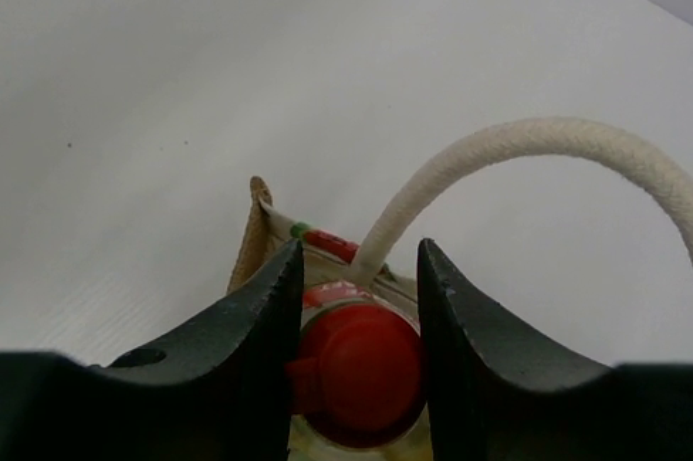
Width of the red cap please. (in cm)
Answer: Roughly 2.6 cm.
